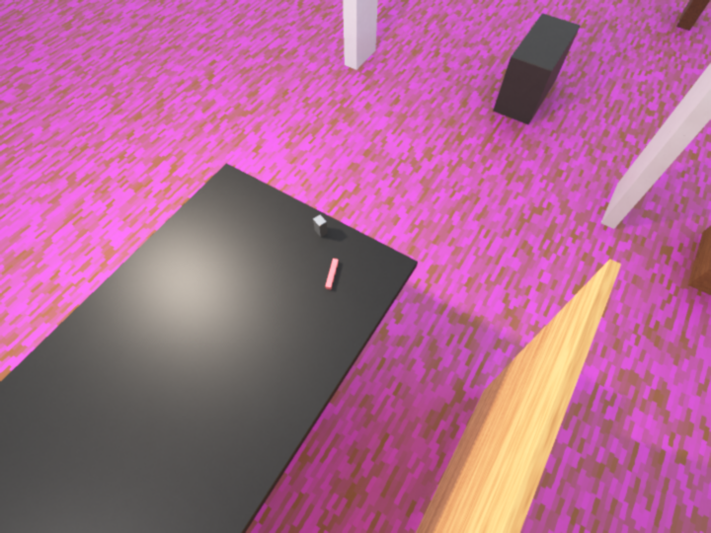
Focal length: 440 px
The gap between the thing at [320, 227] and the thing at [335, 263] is 82 mm.
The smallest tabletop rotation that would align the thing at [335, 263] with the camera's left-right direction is 78°.
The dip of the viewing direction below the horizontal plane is 60°.
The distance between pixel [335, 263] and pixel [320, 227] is 102 mm.
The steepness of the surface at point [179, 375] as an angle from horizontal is 0°.
